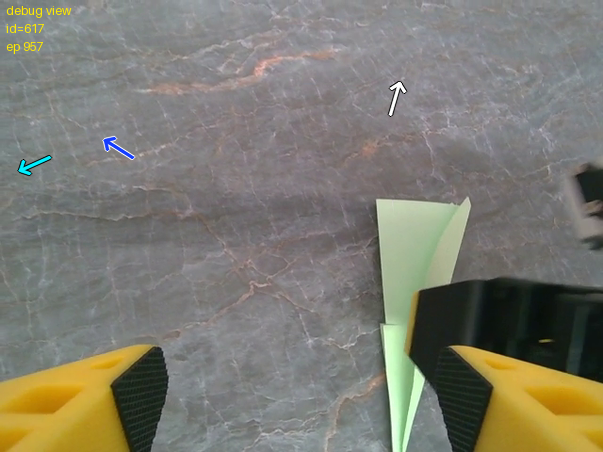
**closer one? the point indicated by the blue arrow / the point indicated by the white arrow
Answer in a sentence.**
Comparing how far the point indicated by the blue arrow and the point indicated by the white arrow are from the camera, the nearer is the point indicated by the blue arrow.

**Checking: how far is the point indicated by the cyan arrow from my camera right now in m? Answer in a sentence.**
From the viewpoint of this photo, the point indicated by the cyan arrow is 0.234 metres away.

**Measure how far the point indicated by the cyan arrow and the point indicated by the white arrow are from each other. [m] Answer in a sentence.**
The Euclidean distance from the point indicated by the cyan arrow to the point indicated by the white arrow measures 0.312 metres.

